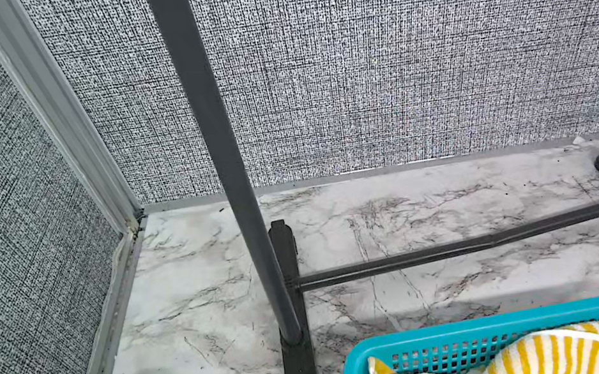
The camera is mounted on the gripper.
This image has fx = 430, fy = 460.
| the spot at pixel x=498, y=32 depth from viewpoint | 623 mm. |
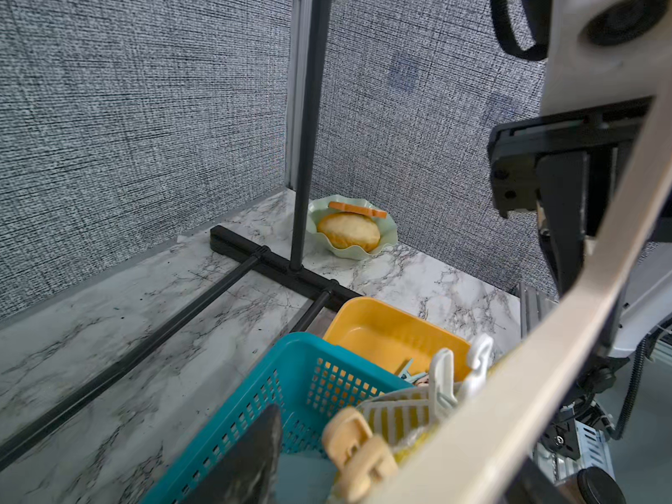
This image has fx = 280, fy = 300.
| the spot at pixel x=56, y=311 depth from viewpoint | 440 mm. |
